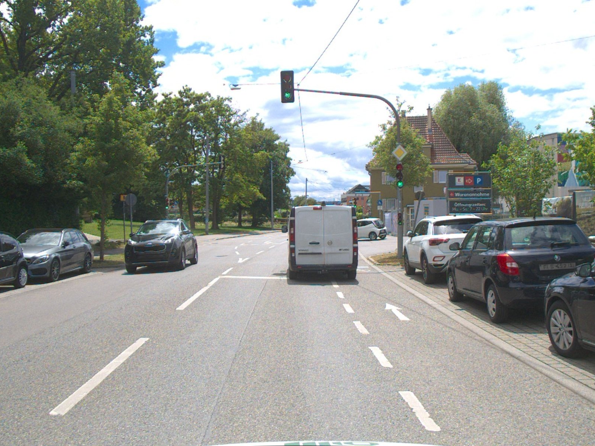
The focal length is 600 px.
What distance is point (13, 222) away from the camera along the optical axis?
2332 cm

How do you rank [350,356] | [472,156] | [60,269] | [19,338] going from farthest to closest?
[472,156] → [60,269] → [19,338] → [350,356]

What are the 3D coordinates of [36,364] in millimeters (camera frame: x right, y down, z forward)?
(-2789, 1439, 6440)

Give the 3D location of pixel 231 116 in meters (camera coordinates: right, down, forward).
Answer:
(-8.08, -12.34, 73.10)

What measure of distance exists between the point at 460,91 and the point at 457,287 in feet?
223

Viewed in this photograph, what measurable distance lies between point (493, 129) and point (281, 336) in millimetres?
70865

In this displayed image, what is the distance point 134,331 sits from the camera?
8.39 meters

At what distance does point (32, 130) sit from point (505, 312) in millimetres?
19176

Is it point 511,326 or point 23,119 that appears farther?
point 23,119

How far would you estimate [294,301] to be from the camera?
11.6 metres

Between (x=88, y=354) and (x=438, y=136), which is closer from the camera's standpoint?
(x=88, y=354)

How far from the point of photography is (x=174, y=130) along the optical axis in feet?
239

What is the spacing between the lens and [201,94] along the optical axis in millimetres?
72939

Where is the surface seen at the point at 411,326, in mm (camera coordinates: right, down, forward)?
(1681, 1463, 8861)

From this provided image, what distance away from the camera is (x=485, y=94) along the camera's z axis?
7696 cm

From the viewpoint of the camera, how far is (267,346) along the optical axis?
7407 millimetres

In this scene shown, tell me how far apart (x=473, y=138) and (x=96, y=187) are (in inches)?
2264

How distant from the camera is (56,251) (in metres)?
17.5

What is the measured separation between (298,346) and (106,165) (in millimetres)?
17138

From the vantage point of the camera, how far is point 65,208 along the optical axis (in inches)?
1131

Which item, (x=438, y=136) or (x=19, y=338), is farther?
(x=438, y=136)

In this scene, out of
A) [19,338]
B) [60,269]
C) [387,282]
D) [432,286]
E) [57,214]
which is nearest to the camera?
[19,338]

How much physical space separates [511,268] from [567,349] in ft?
6.78
